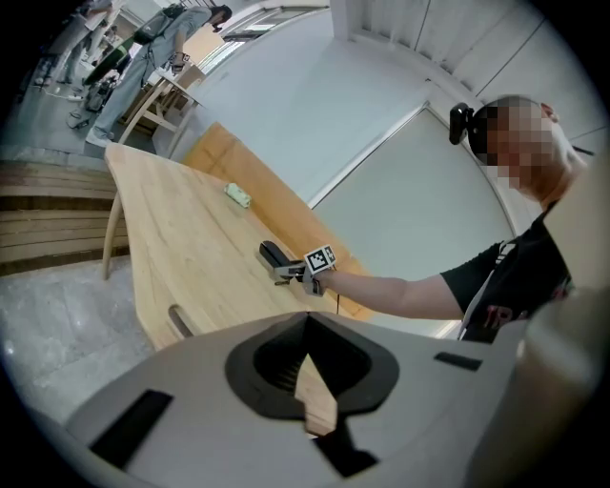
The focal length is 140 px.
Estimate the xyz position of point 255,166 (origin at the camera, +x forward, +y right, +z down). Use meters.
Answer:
(0.884, -0.338, -0.524)

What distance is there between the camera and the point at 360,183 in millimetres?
979

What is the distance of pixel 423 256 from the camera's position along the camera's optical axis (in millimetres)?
923

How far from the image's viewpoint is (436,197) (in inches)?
34.42

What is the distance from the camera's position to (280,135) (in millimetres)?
889

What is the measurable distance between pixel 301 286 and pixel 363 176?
892 mm

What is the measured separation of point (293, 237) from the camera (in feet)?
2.860

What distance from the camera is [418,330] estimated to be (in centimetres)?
96.9

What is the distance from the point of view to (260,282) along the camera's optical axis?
1.440 ft

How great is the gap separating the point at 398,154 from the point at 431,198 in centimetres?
42.9

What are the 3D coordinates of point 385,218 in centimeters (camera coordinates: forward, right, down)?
(96.2, 58.6, -17.7)

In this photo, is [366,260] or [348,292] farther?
[366,260]

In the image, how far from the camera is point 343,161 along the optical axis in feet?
2.700

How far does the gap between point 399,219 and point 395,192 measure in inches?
8.29

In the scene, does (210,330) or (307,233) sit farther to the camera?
(307,233)

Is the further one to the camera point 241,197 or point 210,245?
point 241,197

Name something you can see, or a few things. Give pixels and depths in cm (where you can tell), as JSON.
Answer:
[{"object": "wooden table", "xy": [161, 237]}, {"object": "black glasses case", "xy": [272, 254]}, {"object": "pale green packet", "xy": [237, 195], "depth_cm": 72.4}]

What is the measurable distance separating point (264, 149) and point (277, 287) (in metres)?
0.960
